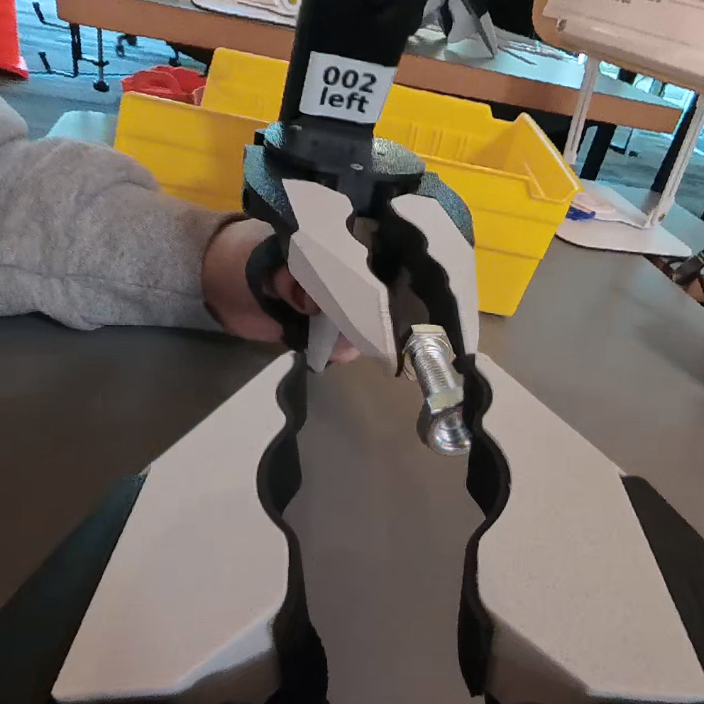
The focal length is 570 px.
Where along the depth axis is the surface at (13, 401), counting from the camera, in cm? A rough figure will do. 28
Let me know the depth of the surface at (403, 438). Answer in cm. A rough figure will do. 30
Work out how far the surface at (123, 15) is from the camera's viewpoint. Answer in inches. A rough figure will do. 24
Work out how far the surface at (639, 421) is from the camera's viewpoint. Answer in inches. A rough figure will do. 14
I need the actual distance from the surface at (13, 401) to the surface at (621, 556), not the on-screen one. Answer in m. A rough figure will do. 0.29
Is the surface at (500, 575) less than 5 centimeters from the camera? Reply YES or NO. NO
